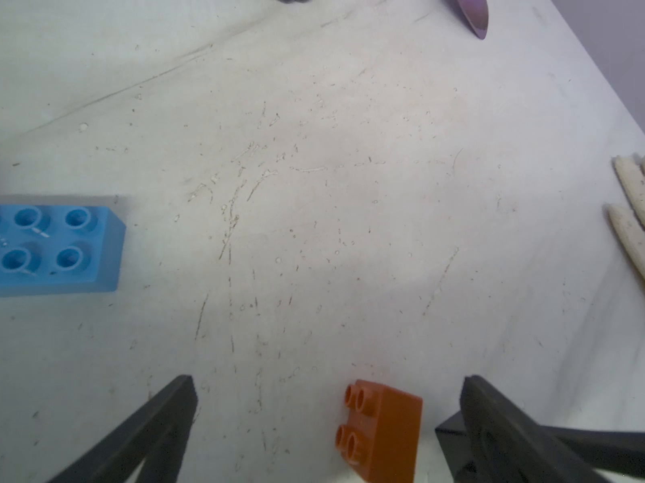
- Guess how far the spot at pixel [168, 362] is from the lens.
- ~0.124 meters
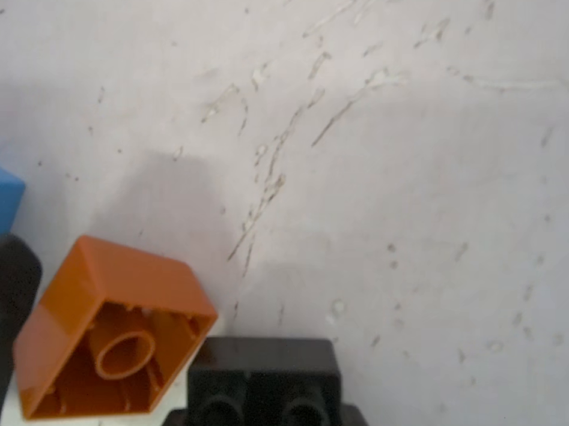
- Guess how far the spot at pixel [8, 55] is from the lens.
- ~0.121 meters
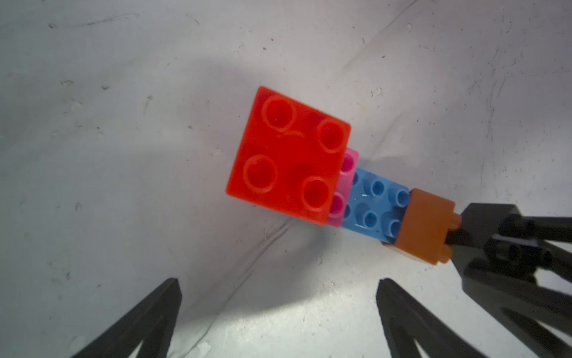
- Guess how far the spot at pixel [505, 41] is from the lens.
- ~0.166 meters
